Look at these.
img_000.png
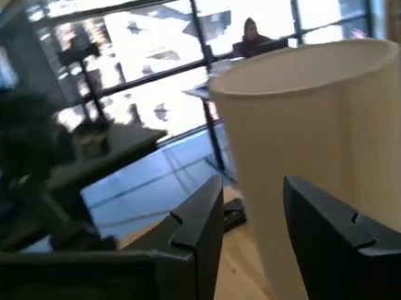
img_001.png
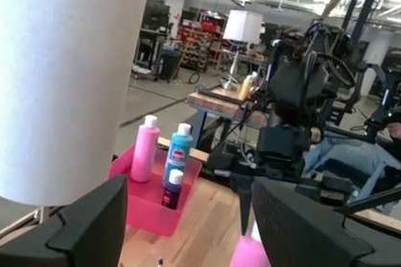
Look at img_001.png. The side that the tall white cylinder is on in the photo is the left.
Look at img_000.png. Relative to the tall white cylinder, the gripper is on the left.
